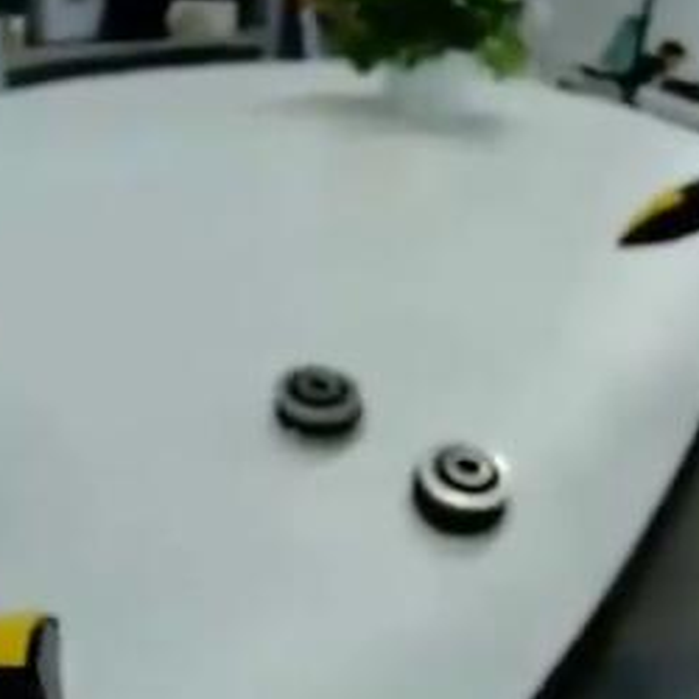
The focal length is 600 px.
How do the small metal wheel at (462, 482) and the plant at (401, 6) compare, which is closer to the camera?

The small metal wheel.

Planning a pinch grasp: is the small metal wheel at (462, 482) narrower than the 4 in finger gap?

Yes.

